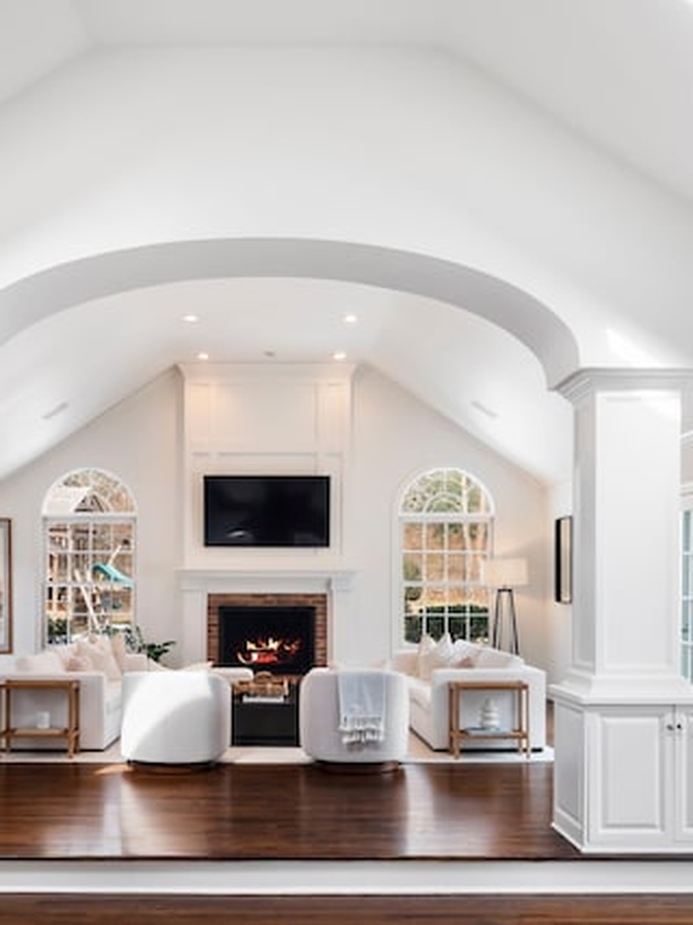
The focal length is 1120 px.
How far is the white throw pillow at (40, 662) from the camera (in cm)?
835.9
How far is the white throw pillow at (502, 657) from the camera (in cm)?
861.7
